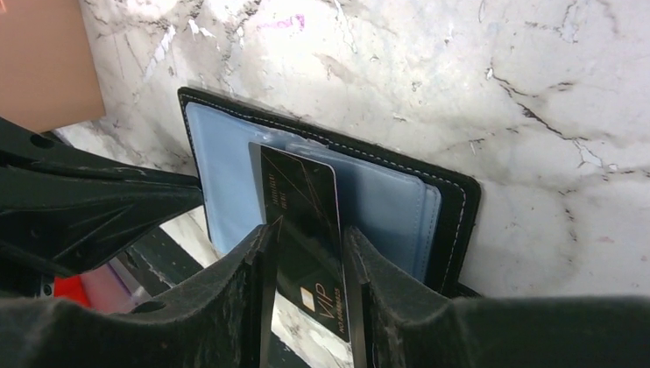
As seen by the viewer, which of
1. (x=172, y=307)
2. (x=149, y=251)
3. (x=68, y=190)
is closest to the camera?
(x=172, y=307)

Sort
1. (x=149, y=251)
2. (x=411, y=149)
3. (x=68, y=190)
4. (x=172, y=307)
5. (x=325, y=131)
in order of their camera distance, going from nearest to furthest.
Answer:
(x=172, y=307)
(x=411, y=149)
(x=325, y=131)
(x=68, y=190)
(x=149, y=251)

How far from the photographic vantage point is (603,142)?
0.298ft

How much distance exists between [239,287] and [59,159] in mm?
140

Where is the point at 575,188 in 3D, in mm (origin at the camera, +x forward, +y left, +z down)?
(99, -65, 1)

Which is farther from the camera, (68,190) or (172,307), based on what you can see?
(68,190)

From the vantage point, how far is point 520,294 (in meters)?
0.120

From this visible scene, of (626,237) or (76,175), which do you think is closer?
(626,237)

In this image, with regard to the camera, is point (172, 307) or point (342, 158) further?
point (342, 158)

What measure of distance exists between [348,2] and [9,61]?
240mm

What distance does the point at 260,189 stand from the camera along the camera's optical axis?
0.174 m

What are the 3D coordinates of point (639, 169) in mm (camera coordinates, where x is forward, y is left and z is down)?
(88, -73, -3)

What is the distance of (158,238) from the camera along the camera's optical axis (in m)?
0.328

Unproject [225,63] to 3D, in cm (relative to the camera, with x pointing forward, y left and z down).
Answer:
(17.5, 4.6, -5.6)

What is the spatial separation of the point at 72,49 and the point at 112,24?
0.174 ft

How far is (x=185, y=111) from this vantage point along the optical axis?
0.662 ft

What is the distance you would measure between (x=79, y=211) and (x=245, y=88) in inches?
3.92

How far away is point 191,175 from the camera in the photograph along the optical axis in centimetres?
24.0

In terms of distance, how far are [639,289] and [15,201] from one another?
219mm

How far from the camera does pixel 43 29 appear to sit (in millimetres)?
245

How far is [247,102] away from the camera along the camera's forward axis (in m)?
0.175

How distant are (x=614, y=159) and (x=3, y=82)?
32.1 cm

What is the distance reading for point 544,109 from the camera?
0.317 feet
